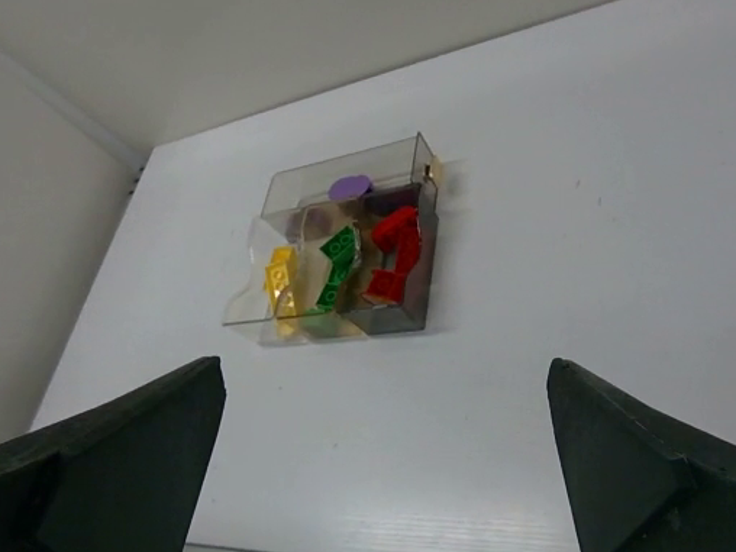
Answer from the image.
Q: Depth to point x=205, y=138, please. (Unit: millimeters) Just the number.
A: 1063
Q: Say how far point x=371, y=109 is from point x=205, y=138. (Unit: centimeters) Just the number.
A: 36.1
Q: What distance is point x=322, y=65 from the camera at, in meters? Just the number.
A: 0.922
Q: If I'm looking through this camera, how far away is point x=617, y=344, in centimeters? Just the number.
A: 50.0
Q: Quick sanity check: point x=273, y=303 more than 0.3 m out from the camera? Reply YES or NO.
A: YES
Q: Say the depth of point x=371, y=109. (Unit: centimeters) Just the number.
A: 86.4
